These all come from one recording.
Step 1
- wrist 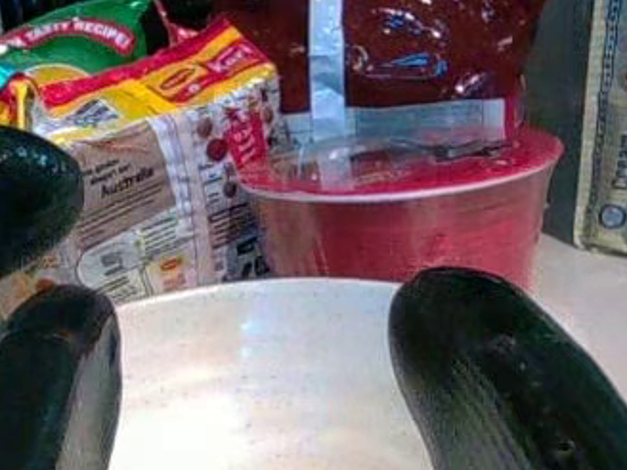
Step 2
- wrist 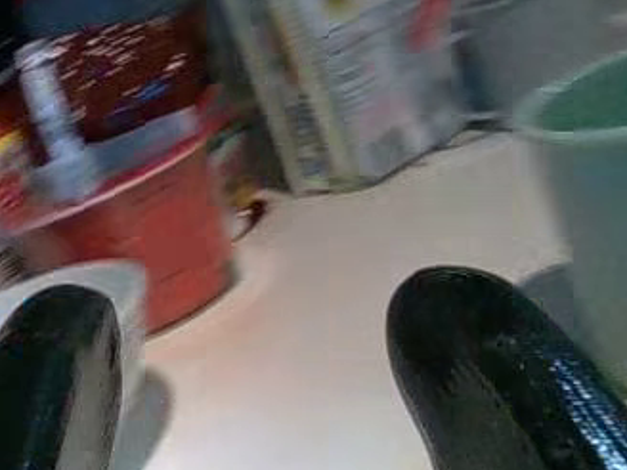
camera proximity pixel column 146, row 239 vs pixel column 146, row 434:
Pixel column 146, row 434
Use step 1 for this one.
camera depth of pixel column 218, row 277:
36.9 centimeters
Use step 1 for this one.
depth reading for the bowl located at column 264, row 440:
23.1 centimeters
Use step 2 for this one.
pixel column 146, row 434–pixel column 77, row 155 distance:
24.6 centimeters
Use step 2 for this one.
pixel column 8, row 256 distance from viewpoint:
45.3 centimeters
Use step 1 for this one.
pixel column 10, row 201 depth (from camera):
9.9 centimeters
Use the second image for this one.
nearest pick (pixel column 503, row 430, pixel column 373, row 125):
Pixel column 503, row 430
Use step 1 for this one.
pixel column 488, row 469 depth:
7.6 centimeters
